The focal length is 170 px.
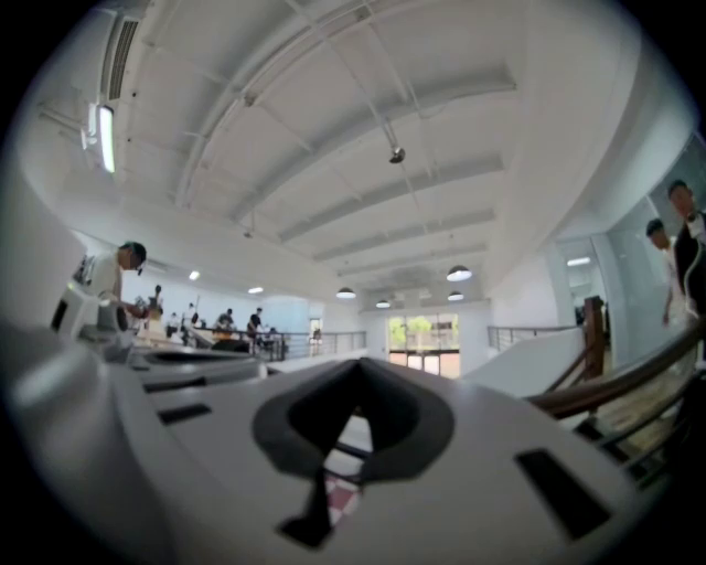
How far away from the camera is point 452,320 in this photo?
5.39 meters

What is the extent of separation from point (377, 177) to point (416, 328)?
5.26 m

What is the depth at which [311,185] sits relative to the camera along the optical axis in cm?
273.6

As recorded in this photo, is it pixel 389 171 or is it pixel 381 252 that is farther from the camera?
pixel 381 252

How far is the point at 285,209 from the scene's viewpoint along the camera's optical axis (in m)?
3.27

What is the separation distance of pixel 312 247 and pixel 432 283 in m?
4.40

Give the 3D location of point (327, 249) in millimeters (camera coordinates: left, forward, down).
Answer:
(915, 4922, -861)

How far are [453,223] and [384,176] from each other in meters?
1.98

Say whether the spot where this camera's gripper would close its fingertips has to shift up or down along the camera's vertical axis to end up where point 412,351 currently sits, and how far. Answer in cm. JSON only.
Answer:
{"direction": "down", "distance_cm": 276.3}

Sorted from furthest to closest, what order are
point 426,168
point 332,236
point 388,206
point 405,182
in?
point 332,236, point 388,206, point 405,182, point 426,168

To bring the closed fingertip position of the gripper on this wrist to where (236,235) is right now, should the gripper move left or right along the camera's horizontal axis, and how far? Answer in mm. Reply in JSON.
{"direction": "left", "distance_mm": 2863}

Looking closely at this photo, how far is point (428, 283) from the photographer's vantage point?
19.380ft

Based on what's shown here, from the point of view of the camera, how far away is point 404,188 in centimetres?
272.7

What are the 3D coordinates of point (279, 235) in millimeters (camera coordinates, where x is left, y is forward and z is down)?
(2133, 4229, -1175)

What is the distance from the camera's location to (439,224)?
3.52 m

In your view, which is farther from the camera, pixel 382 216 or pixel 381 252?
pixel 381 252

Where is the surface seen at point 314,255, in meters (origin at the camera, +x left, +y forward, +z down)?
(1.347, 5.143, -0.729)

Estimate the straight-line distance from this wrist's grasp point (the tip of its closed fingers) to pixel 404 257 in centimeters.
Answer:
511.4

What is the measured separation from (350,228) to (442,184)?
88.93 inches

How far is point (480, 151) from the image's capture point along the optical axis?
1.82 m

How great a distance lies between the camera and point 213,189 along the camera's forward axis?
2.27m

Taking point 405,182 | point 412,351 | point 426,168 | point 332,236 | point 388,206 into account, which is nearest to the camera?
point 426,168

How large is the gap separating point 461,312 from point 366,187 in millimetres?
5244

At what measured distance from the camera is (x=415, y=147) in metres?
1.96

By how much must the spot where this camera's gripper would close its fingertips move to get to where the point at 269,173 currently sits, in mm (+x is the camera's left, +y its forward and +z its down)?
(1455, 2201, -1800)

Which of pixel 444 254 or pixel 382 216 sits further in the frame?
pixel 444 254

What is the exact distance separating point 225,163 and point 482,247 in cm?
596.9
